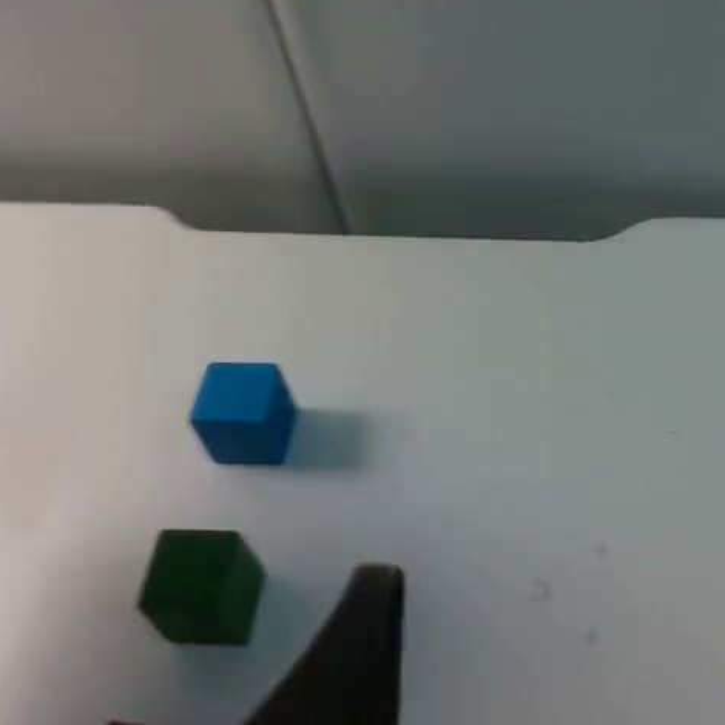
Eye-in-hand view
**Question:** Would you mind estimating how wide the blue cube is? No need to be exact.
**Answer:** roughly 7 cm

